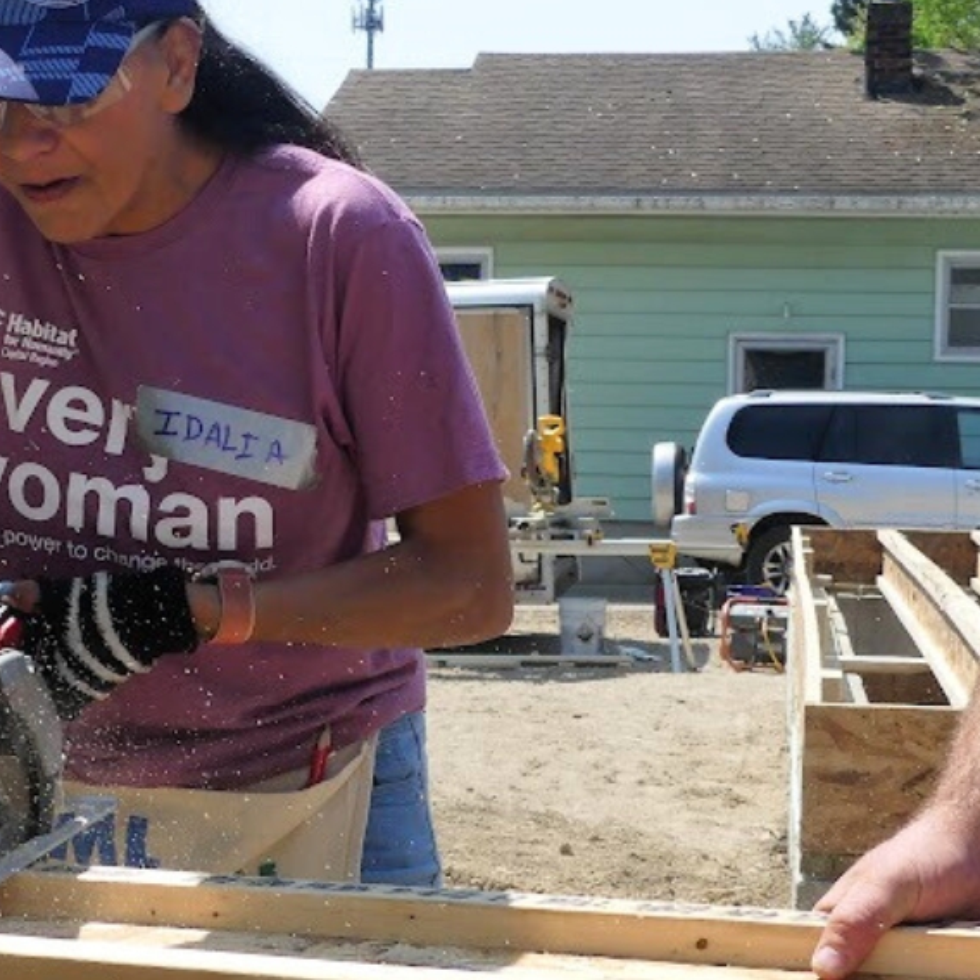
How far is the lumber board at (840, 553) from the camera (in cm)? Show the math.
Opposite edges: (799, 561), (882, 560)
Physical size ≈ 40.1 cm
Apparent size = √((882 − 799)² + (561 − 560)²) = 83 px
Focal length ≈ 2010 px
Depth = focal length × physical size ÷ apparent size = 2010 × 40.1 ÷ 83 = 971.1 cm
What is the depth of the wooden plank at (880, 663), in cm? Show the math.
Opposite edges: (839, 664), (929, 665)
Physical size ≈ 24.8 cm
Apparent size = √((929 − 839)² + (665 − 664)²) = 90 px
Depth = focal length × physical size ÷ apparent size = 2010 × 24.8 ÷ 90 = 553.9 cm
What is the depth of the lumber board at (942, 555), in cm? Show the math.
Opposite edges: (895, 530), (966, 585)
Physical size ≈ 41.5 cm
Apparent size = √((966 − 895)² + (585 − 530)²) = 90 px
Depth = focal length × physical size ÷ apparent size = 2010 × 41.5 ÷ 90 = 926.8 cm
